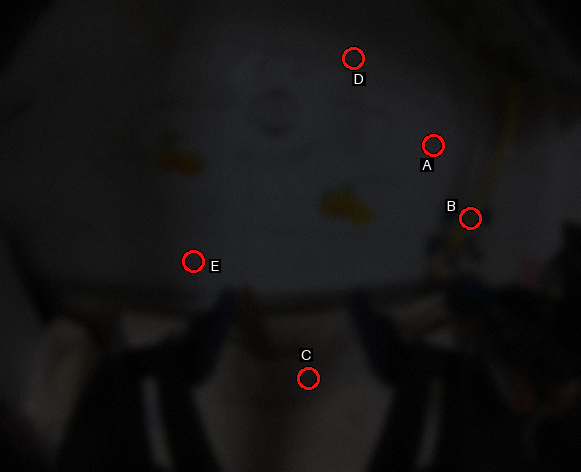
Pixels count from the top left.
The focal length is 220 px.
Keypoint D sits 231 mm from the camera.
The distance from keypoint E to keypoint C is 227 mm.
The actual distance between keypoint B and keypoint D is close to 402 mm.
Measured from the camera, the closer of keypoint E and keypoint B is keypoint E.
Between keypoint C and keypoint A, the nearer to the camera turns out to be keypoint C.
